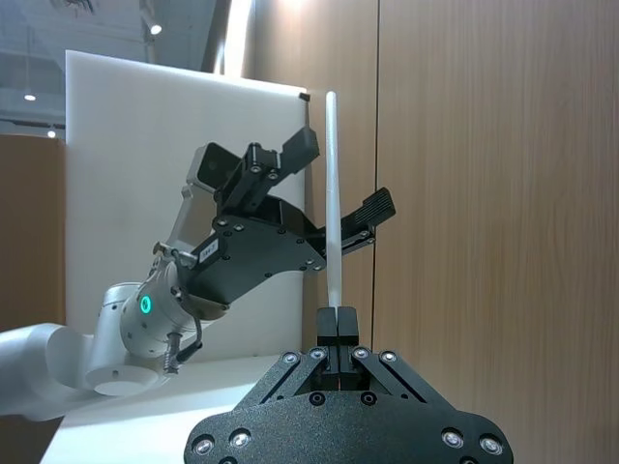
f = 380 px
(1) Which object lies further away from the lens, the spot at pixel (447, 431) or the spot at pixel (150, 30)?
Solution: spot at pixel (150, 30)
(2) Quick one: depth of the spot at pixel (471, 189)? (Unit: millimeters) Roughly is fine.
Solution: 444
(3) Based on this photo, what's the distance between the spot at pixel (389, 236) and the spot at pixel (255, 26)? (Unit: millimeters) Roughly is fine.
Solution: 1251
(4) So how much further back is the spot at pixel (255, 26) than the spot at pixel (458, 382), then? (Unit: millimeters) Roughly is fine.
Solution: 1025
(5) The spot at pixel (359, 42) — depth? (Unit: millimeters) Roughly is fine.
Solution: 696
